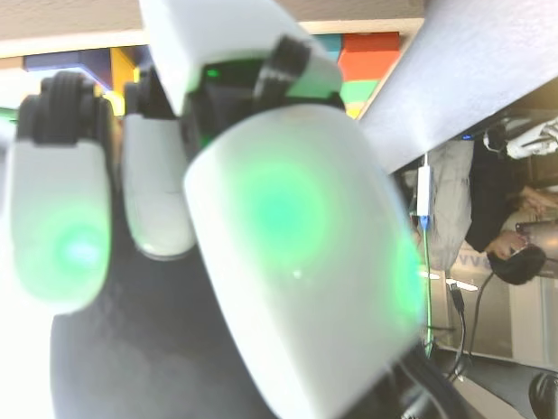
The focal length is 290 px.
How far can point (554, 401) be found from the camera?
398 mm

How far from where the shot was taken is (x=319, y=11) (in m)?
0.135

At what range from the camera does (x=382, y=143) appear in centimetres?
45.2

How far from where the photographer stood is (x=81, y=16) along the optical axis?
12.7 cm

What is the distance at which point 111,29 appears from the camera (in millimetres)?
129

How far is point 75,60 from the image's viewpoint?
0.466 ft

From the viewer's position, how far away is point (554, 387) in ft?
1.333
